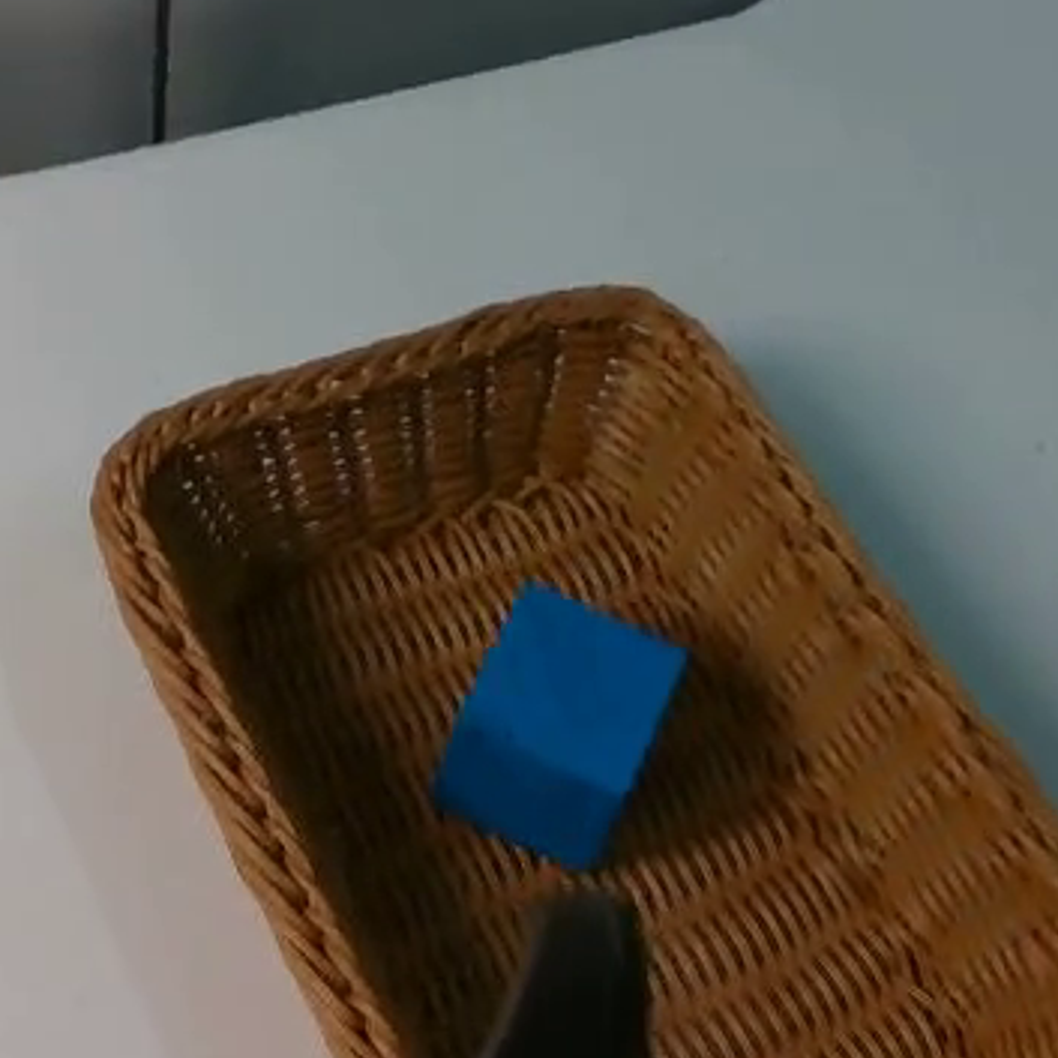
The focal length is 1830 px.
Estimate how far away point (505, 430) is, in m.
0.584
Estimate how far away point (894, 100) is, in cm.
75.2
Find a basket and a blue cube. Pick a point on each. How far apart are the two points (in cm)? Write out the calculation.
Basket: pixel (900, 981), depth ~ 52.2 cm
Blue cube: pixel (555, 732), depth ~ 48.6 cm
Gap across the image ~ 12.3 cm
Depth gap = 52.2 - 48.6 = 3.6 cm
Total distance = sqrt(gap across the image**2 + depth gap**2) = sqrt(12.3**2 + 3.6**2) = 12.8 cm
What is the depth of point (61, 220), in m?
0.641
